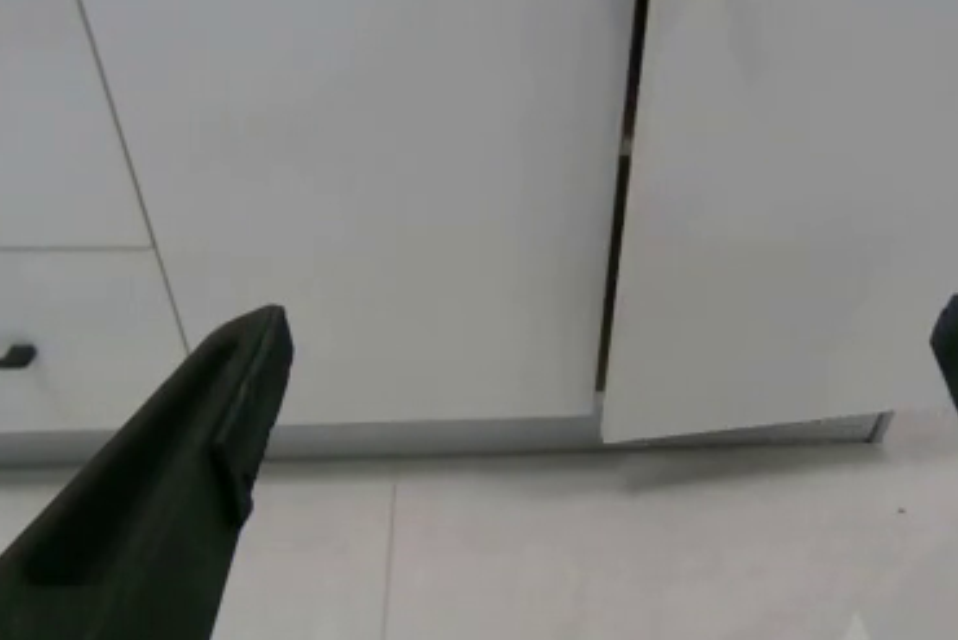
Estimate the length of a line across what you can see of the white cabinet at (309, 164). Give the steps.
Actual size ≈ 37.1 cm
Edge pixels: (135, 164), (614, 164)
Size in pixels = 614 - 135 = 479 px
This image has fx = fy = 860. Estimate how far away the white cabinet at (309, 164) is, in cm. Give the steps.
Distance = focal length * actual size / size in pixels = 860 * 37.1 / 479 = 66.6 cm
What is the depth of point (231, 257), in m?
0.712
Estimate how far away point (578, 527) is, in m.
0.889
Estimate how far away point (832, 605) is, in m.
0.842
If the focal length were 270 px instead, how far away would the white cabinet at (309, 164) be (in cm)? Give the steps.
Distance = focal length * actual size / size in pixels = 270 * 37.1 / 479 = 20.9 cm
